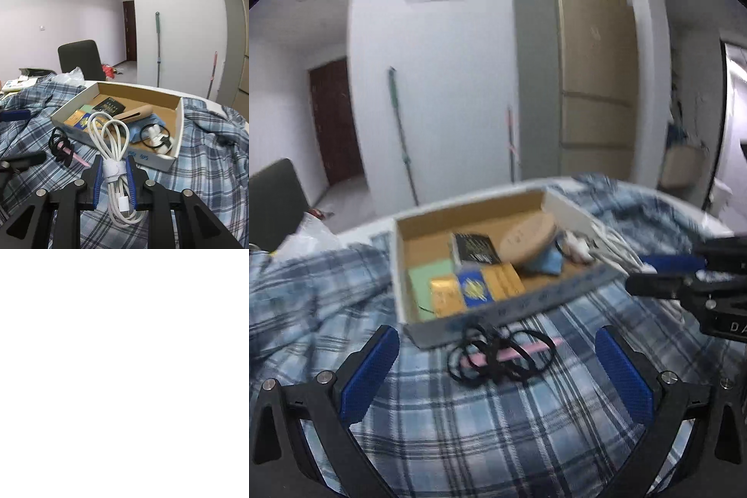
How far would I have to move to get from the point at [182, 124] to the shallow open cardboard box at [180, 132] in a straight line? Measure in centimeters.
2.2
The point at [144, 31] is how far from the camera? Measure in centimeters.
102.3
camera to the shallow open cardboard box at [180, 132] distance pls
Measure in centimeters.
19.2
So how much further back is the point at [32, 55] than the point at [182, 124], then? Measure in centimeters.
95.4
